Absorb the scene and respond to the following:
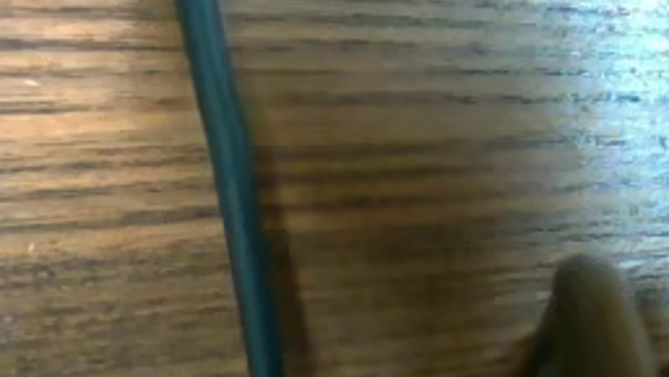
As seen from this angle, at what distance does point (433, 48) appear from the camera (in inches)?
3.81

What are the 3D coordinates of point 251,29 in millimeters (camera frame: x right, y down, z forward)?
(-8, -16, 88)

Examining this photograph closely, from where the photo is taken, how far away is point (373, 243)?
10.0cm

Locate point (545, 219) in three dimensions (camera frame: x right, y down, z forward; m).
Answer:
(0.027, 0.004, 0.110)

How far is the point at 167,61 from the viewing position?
0.09 m

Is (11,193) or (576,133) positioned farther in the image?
(576,133)

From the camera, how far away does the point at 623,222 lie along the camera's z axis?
4.52 inches

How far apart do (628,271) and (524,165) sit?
2.6 cm

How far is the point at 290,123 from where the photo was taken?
0.303ft

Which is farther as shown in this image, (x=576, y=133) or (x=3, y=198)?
(x=576, y=133)

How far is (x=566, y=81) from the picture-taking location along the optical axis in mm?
105

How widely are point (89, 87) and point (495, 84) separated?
0.05 meters

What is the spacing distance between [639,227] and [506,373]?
2.7cm

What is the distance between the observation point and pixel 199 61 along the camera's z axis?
8.5cm

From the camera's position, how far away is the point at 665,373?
12.5 centimetres

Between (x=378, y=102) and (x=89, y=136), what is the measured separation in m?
0.03

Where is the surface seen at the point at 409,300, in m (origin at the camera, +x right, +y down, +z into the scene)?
(0.009, 0.014, 0.105)

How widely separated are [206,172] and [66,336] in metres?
0.02

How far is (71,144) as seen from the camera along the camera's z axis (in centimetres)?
8.4

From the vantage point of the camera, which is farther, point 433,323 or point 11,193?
point 433,323
